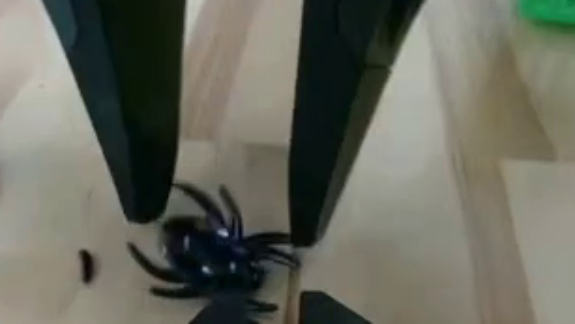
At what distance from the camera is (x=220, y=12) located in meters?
0.21

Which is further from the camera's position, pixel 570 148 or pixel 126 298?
pixel 570 148

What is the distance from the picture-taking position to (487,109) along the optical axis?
167 mm

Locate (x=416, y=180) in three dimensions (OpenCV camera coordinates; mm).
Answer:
(29, 5, 144)

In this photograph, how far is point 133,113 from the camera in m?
0.12

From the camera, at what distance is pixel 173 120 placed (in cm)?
13.6

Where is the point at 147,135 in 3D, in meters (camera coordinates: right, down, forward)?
(-0.030, -0.005, 0.125)

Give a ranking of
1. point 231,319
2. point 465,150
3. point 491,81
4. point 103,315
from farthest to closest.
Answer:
point 491,81 > point 465,150 > point 103,315 > point 231,319

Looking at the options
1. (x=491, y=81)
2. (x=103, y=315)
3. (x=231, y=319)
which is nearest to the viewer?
(x=231, y=319)

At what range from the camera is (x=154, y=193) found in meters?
0.13

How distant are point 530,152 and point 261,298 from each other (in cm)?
7.8

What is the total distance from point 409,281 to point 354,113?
1.46 inches

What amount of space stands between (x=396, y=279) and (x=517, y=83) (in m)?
0.08

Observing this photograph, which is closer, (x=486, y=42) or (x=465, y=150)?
(x=465, y=150)

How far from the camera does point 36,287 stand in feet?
0.38

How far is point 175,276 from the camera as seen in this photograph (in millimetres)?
120

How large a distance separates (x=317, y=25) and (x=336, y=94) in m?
0.01

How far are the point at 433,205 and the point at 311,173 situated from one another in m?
0.04

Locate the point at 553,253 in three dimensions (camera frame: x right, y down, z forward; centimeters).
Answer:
(5.3, 1.9, 12.7)

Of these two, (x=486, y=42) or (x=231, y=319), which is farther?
(x=486, y=42)

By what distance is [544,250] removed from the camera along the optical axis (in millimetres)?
128

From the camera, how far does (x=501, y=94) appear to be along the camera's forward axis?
0.565ft
